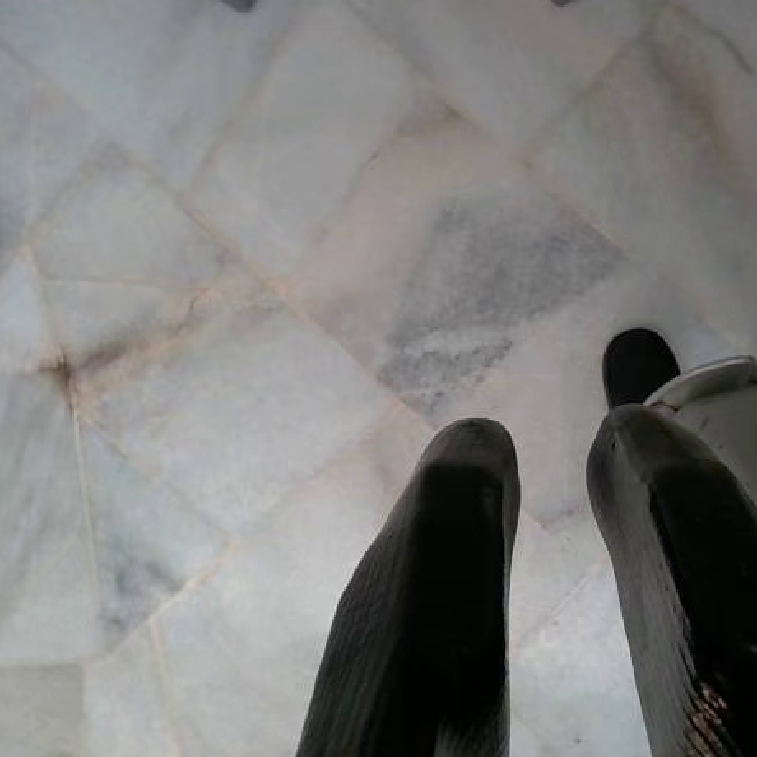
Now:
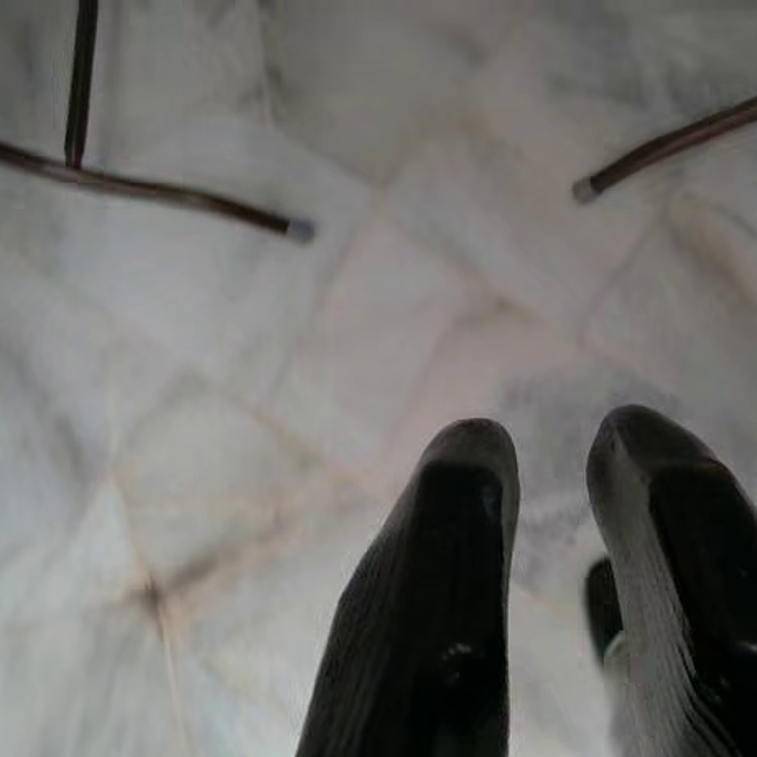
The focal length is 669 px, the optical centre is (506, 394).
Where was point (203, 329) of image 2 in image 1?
[130, 98]
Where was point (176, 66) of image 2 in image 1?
out of view
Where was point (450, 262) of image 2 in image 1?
[401, 55]
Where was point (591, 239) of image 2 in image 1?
[562, 49]
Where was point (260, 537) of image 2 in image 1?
[172, 329]
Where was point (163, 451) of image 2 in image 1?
[81, 226]
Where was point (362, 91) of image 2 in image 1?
out of view
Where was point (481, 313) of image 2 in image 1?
[426, 120]
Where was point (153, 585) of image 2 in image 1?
[65, 360]
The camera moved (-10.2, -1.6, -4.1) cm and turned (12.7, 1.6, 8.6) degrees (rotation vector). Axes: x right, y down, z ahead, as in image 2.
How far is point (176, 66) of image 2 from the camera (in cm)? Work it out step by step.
In image 1: out of view, so can't triangulate
Depth by eye: about 88.3 cm
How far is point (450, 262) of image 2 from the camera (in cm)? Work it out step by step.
In image 1: (401, 55)
Lens distortion: small
Corrected for the turn = (401, 55) rotated by (-12.7, -1.6, -8.6) degrees = (355, 242)
Disparity in x = 355 - 450 = -95 px
Pixels from centre = 355 - 506 = -151 px
Depth = (focal length * move right - pixels from centre * move ahead) / disparity = (669 * (-10.2) - (-151) * (-4.1)) / (-95) = (-6823.8 - 619.1) / (-95) = -7442.9 / (-95) = 78.3 cm
